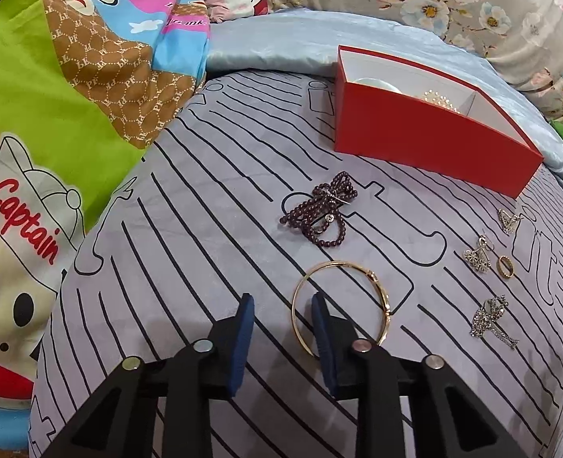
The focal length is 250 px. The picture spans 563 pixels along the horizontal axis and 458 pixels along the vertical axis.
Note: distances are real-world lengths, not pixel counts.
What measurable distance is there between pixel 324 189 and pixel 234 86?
0.233 metres

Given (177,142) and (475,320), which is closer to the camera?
(475,320)

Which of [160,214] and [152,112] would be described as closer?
[160,214]

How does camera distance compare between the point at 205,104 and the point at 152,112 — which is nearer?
the point at 205,104

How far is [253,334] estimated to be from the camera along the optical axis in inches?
4.57

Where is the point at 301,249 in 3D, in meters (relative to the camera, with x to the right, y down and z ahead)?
(0.012, 0.012, 0.146)

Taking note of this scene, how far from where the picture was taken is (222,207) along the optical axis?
16.2 centimetres

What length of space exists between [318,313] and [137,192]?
0.521ft

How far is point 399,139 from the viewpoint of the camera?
0.178m

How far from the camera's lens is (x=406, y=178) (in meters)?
0.186

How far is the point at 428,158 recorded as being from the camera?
0.607 feet

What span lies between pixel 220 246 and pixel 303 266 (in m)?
0.051

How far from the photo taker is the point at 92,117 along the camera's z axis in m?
0.197

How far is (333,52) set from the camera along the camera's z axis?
0.311 metres

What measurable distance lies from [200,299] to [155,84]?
0.342 m

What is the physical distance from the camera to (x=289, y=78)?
12.08 inches

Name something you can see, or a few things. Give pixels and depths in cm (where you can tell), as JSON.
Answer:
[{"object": "gold bangle", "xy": [380, 292]}, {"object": "red box", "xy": [420, 144], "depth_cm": 17.6}, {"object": "cartoon monkey quilt", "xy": [42, 116]}, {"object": "gold ring", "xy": [505, 267]}, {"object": "dark beaded bracelet", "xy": [322, 212]}]

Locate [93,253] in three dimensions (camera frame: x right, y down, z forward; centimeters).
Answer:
(-13.3, 1.6, 13.6)
